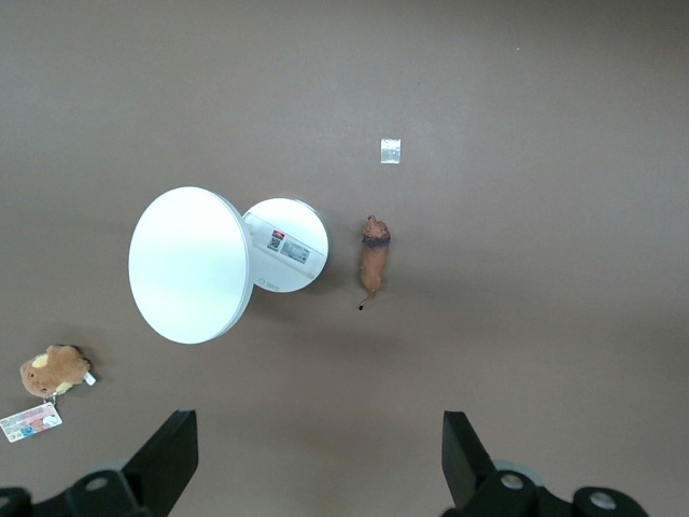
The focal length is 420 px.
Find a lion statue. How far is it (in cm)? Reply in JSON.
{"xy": [373, 259], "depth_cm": 49.3}
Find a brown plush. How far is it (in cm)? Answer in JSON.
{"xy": [52, 371], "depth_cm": 55.1}
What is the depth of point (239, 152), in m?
0.53
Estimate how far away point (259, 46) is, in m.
0.51
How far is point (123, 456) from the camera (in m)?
0.61
